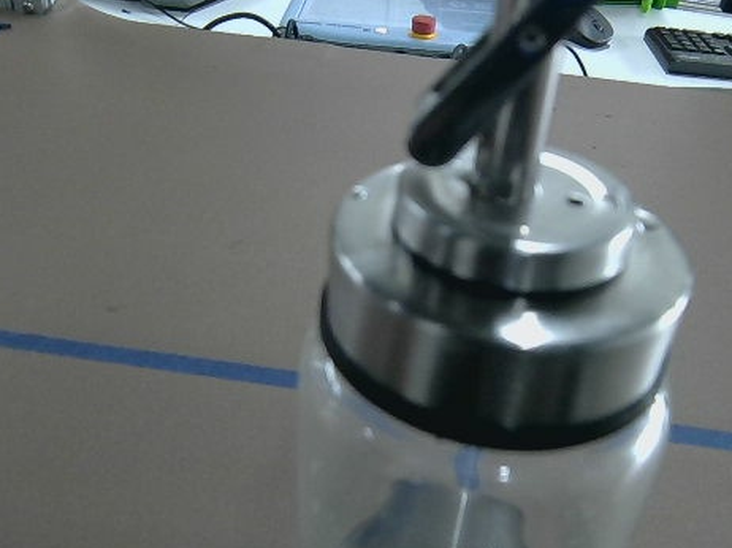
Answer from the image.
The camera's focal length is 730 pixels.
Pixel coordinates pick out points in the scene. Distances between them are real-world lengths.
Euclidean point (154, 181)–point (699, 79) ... 76.0 cm
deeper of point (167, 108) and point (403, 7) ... Point (403, 7)
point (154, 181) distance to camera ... 43.8 cm
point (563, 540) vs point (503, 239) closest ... Point (503, 239)
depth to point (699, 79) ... 92.6 cm
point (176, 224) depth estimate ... 40.2 cm
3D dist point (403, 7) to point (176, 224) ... 69.1 cm
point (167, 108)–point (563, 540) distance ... 46.1 cm
